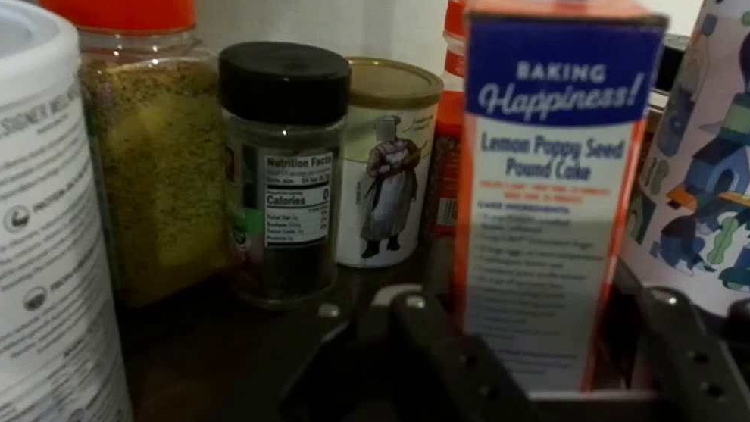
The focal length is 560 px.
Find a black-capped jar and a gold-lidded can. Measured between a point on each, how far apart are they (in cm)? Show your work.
Black-capped jar: pixel (283, 176), depth ~ 23.5 cm
Gold-lidded can: pixel (389, 169), depth ~ 28.4 cm
Gap across the image ~ 4.3 cm
Depth gap = 28.4 - 23.5 = 4.9 cm
Total distance = sqrt(gap across the image**2 + depth gap**2) = sqrt(4.3**2 + 4.9**2) = 6.5 cm
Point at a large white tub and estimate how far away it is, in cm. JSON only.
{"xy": [15, 236], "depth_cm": 12.4}
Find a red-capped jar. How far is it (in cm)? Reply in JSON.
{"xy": [151, 139], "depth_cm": 22.5}
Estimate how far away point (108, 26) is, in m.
0.204
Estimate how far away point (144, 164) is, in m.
0.226
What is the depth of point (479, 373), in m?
0.094
